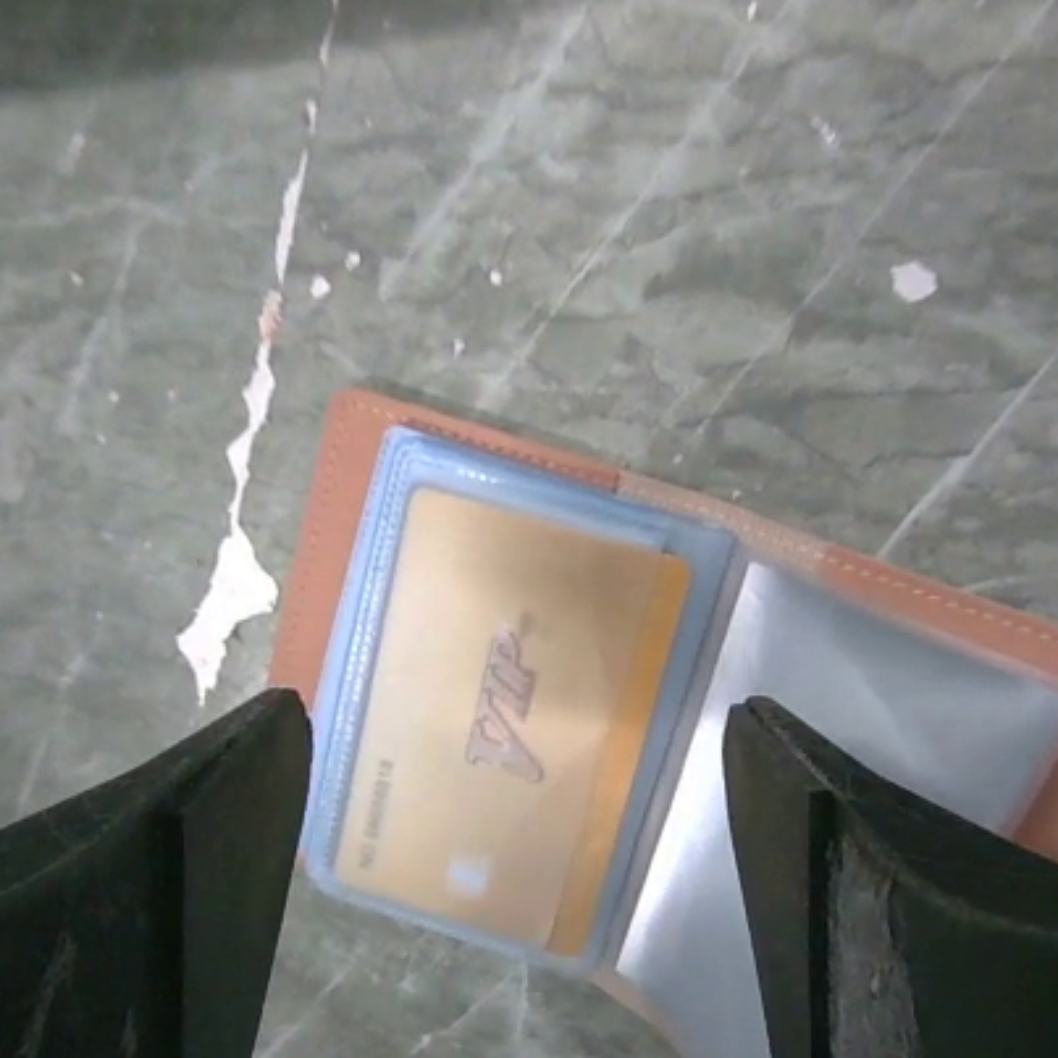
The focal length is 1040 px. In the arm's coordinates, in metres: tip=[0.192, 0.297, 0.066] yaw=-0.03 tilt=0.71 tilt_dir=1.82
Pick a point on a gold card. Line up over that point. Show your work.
Gold card: at (526, 639)
Where the gripper would land: (598, 632)
Error right in the picture ~ -0.014 m
Error up in the picture ~ -0.001 m
Picture right, in the arm's axes = (cos(yaw), sin(yaw)) = (cos(-0.03), sin(-0.03)) = (1.000, -0.030)
Picture up, in the arm's axes = (-sin(yaw), cos(yaw)) = (0.030, 1.000)
Move = error right * picture right + error up * picture up = -0.014 * (1.000, -0.030) + (-0.001) * (0.030, 1.000) = (-0.014, -0.001) m
Goal = tip + move = (0.192, 0.297) + (-0.014, -0.001) = (0.178, 0.296) m
Distance to move = sqrt((-0.014)**2 + (-0.001)**2) = 0.014 m
Lined up already (within 0.02 m)? 0.014 < 0.02, so yes
